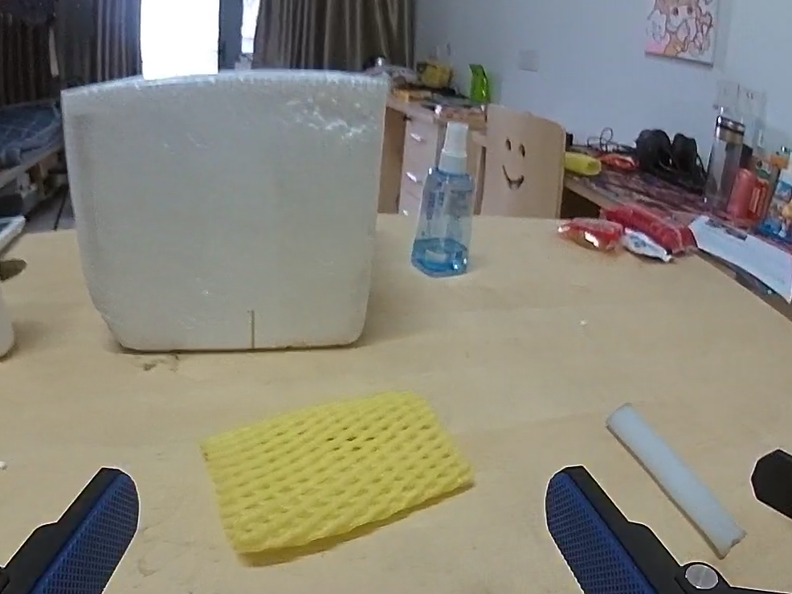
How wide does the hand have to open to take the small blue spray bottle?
4.2 cm
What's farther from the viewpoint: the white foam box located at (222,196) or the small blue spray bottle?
the small blue spray bottle
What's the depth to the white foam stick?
19.7 cm
